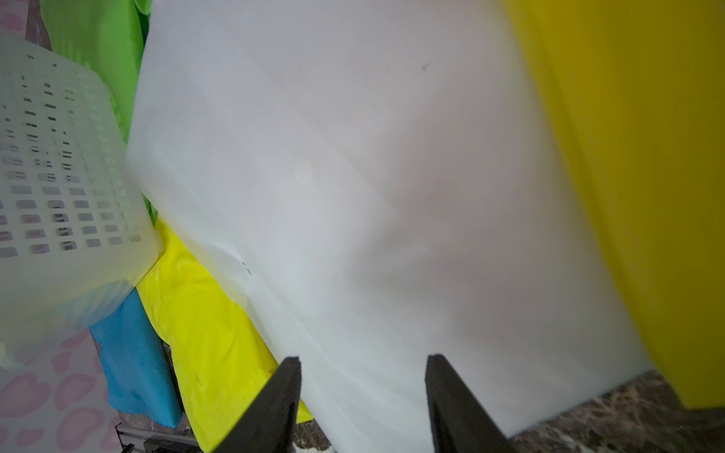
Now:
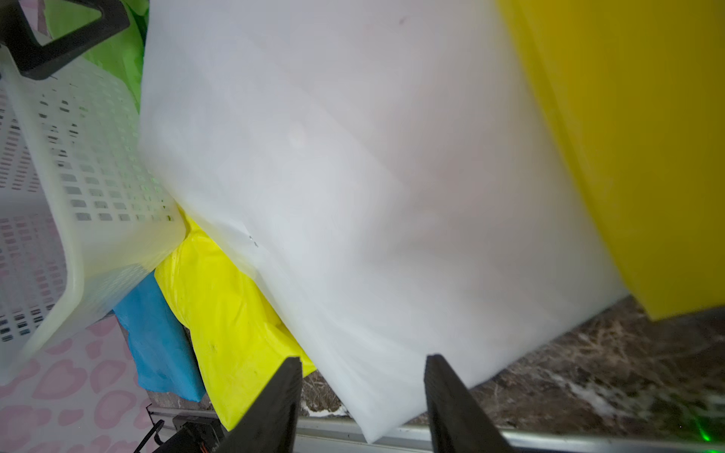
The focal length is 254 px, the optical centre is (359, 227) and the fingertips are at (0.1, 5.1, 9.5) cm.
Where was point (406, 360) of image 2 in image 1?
[407, 410]
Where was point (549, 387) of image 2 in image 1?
[558, 448]
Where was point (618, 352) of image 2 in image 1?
[633, 418]
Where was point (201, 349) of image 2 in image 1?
[183, 377]
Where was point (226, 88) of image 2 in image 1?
[229, 115]
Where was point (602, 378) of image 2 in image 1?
[615, 443]
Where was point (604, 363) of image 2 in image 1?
[618, 428]
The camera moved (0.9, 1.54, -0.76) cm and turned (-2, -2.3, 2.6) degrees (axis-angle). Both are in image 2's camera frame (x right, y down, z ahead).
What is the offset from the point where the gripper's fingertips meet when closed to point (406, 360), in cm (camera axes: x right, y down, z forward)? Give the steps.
Same point in image 1: (407, 410)
Lens distortion: small
With the camera's turn undone = (407, 410) rotated by (2, 2.3, -2.6) degrees = (424, 396)
Disparity in y = 396 − 360 = 36 px
Pixels from centre = 396 − 227 = 169 px
Depth = (focal length × move down − pixels from centre × move ahead) / disparity = (254 × 1.54 − 169 × (-0.76)) / 36 = (391.16 − (-128.44)) / 36 = 519.6 / 36 = 14.4 cm
Right of the camera ≈ 2.7 cm
Down from the camera ≈ 7.1 cm
From the fingertips = (right, down, depth) − fingertips = (2.7, 7.1, 14.4) − (0.1, 5.1, 9.5) = (2.6, 2.0, 4.9) cm
If I closed now, would that point be between the fingertips? no
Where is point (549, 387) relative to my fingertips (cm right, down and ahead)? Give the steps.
Same point in image 1: (558, 448)
Lens distortion: small
With the camera's turn undone = (558, 448) rotated by (2, 2.3, -2.6) degrees = (579, 430)
Disparity in y = 430 − 387 = 43 px
Pixels from centre = 430 − 227 = 203 px
Depth = (focal length × move down − pixels from centre × move ahead) / disparity = (254 × 1.54 − 203 × (-0.76)) / 43 = (391.16 − (-154.28)) / 43 = 545.44 / 43 = 12.7 cm
Right of the camera ≈ 9.5 cm
Down from the camera ≈ 7.5 cm
From the fingertips = (right, down, depth) − fingertips = (9.5, 7.5, 12.7) − (0.1, 5.1, 9.5) = (9.4, 2.4, 3.2) cm
If I closed now, would that point be between the fingertips? no
